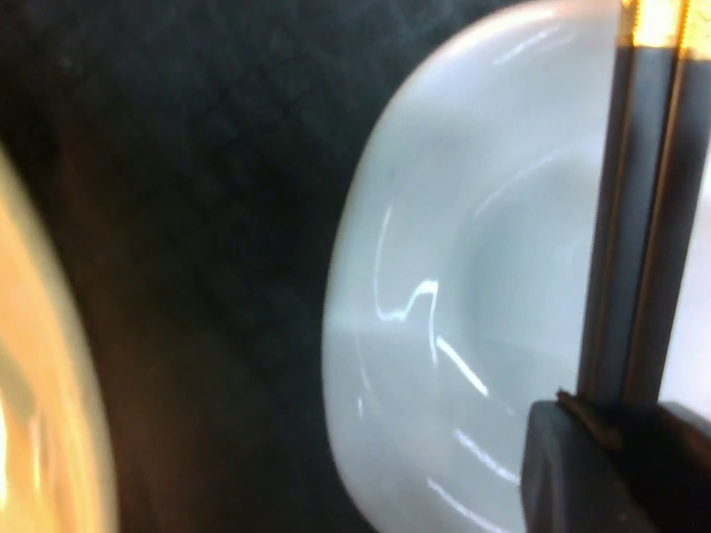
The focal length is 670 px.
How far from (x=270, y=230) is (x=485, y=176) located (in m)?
0.055

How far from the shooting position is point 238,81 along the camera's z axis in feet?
0.527

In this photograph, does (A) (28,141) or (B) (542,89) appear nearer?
(B) (542,89)

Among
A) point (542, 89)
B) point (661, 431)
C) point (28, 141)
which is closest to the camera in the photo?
point (661, 431)

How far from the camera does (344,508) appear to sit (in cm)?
18.5

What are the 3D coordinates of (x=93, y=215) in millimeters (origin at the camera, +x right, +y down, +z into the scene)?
(-67, -13, 173)

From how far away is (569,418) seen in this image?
0.102 m

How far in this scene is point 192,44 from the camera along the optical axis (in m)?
0.160

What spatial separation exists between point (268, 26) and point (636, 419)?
0.377 ft

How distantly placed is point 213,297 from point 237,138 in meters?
0.041

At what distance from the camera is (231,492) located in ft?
0.614

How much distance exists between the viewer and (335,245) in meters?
0.167

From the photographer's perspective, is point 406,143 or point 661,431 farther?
point 406,143

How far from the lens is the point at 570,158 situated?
0.146 m

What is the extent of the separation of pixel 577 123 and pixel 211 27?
0.282ft

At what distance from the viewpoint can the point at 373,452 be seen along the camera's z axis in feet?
0.567

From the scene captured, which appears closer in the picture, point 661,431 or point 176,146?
point 661,431

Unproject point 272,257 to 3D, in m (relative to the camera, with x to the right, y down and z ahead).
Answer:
(-0.021, -0.002, 0.170)

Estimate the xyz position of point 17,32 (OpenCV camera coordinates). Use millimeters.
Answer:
(-81, -56, 164)

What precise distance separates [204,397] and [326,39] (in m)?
0.097

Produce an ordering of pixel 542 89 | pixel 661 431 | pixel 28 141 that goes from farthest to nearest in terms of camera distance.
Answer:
1. pixel 28 141
2. pixel 542 89
3. pixel 661 431

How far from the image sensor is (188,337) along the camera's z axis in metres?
0.177

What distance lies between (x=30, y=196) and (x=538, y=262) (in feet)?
0.419
